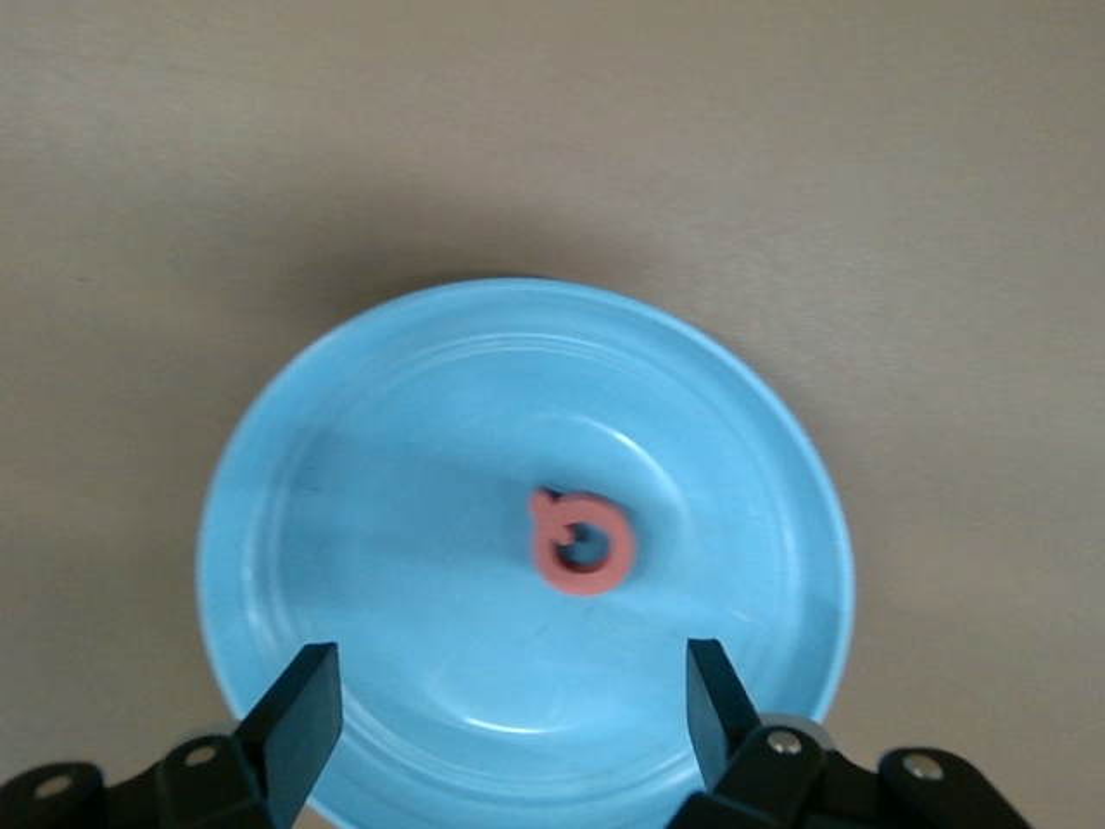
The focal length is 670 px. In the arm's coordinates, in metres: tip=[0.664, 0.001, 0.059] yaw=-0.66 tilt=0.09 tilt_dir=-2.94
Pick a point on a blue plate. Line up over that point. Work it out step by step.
Blue plate: at (515, 703)
Spot straight below the gripper: (531, 569)
Gap right in the picture ≈ -0.006 m
Gap up in the picture ≈ -0.049 m
Picture right, in the arm's axes = (cos(yaw), sin(yaw)) = (cos(-0.66), sin(-0.66)) = (0.790, -0.613)
Picture up, in the arm's axes = (-sin(yaw), cos(yaw)) = (0.613, 0.790)
Move = gap right · picture right + gap up · picture up = -0.006 · (0.790, -0.613) + (-0.049) · (0.613, 0.790) = (-0.035, -0.035) m
New position = tip + move = (0.664, 0.001) + (-0.035, -0.035) = (0.629, -0.034) m
Distance to move = √((-0.035)² + (-0.035)²) = 0.049 m
Lined up to begin with (within 0.02 m)? 0.049 ≥ 0.02, so no
